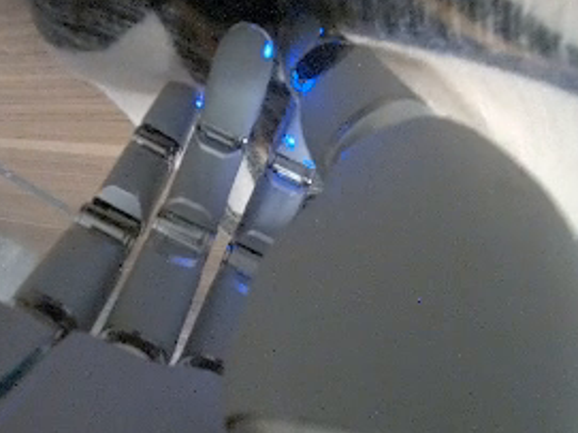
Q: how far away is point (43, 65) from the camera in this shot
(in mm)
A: 159
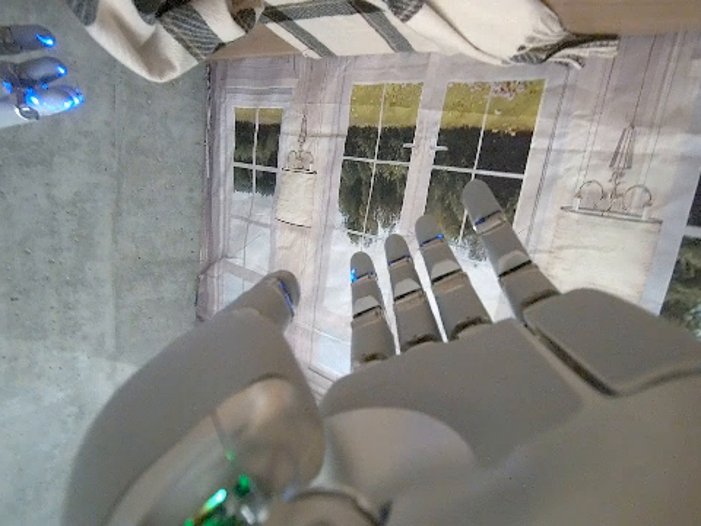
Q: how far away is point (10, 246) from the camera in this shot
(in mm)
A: 734
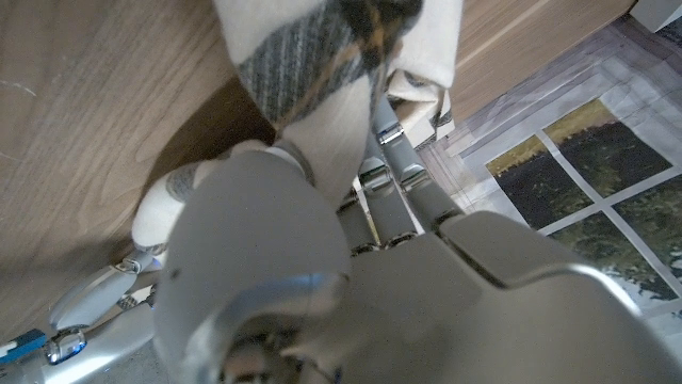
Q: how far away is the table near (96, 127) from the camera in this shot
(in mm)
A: 156
